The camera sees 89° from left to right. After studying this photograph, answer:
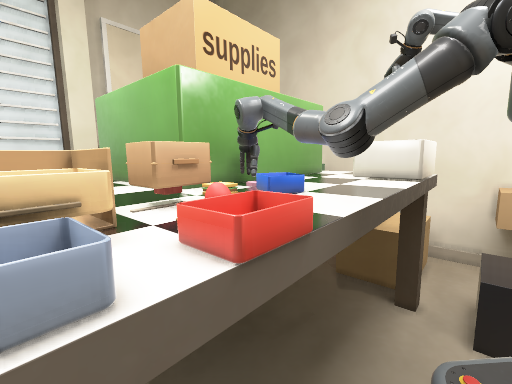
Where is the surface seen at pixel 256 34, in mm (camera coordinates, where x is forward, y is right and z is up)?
(1222, 2, 736)

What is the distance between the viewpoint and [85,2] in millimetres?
2282

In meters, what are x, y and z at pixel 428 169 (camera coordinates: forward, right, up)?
(1.149, 0.759, 0.099)

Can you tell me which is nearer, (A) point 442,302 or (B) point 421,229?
(B) point 421,229

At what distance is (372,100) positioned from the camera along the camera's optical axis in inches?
18.87

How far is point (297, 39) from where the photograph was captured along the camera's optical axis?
2.611 m

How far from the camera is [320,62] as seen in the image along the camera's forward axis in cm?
248.2

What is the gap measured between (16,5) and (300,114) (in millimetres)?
2564

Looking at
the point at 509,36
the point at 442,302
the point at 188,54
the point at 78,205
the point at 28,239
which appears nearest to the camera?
the point at 28,239

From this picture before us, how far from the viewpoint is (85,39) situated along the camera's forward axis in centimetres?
213.6

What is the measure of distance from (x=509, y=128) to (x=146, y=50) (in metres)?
2.220

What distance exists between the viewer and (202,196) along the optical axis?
0.691 m

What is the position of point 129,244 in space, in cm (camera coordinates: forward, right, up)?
(32.0, -15.5, -6.4)

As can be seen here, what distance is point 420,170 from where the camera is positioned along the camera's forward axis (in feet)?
3.417

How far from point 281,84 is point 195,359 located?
8.445 ft

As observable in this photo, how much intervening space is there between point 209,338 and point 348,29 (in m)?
2.704

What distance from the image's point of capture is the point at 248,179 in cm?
105.5

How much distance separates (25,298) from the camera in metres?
0.147

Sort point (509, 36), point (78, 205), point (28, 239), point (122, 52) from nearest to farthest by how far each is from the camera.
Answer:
point (28, 239), point (78, 205), point (509, 36), point (122, 52)

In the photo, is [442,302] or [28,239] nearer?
[28,239]

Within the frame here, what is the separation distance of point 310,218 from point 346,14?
2597 mm

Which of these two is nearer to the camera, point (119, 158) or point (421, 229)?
point (119, 158)

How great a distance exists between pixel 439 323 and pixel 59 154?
1.613 meters
